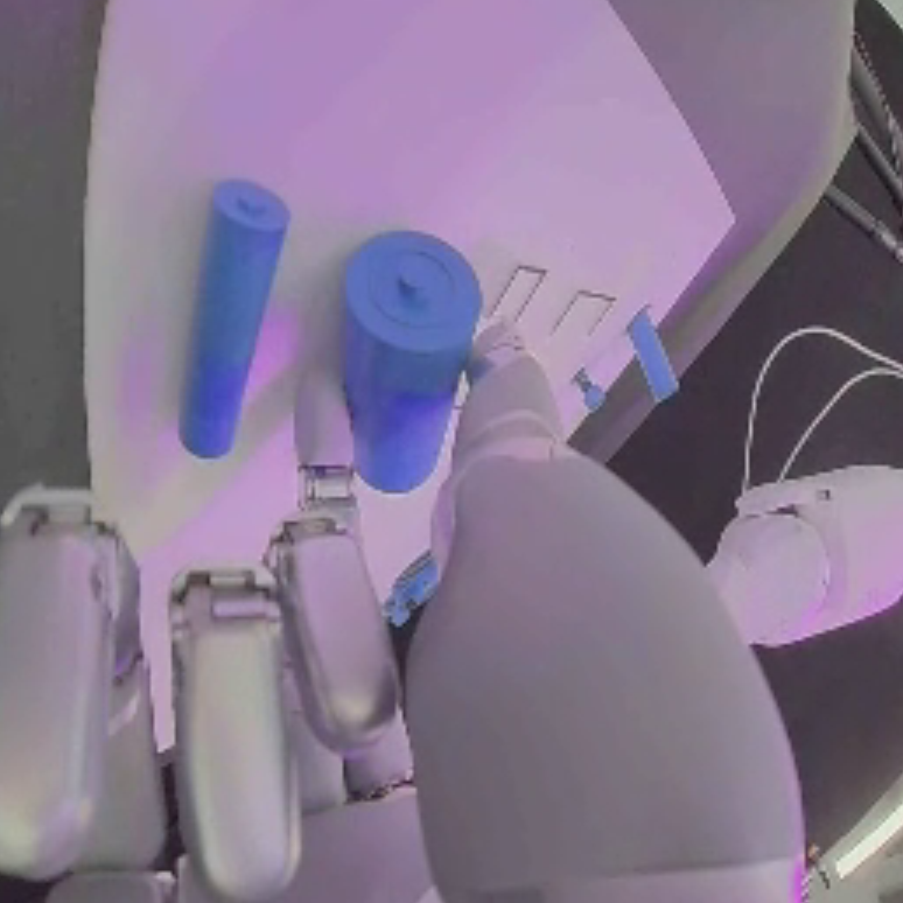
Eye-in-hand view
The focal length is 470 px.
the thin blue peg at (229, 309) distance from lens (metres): 0.076
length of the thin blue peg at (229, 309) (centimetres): 4.7
